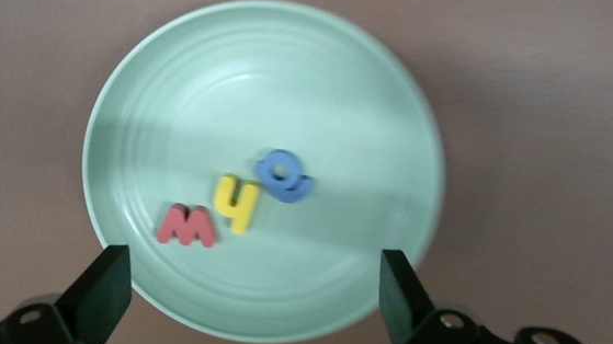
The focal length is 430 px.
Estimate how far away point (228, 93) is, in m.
0.25
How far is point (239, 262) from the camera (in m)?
0.27
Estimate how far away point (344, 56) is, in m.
0.23
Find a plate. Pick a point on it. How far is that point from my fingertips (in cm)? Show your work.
Where the fingertips would meet: at (256, 270), depth ≈ 16.4 cm
Plate: at (239, 80), depth ≈ 24.8 cm
Ahead = object depth - fingertip depth = 24.8 - 16.4 = 8.4 cm
Right of the fingertips ≈ -1.5 cm
Down from the fingertips ≈ -7.9 cm
Distance = √(ahead² + right² + down²) = √(8.4² + (-1.5)² + (-7.9)²) = 11.6 cm
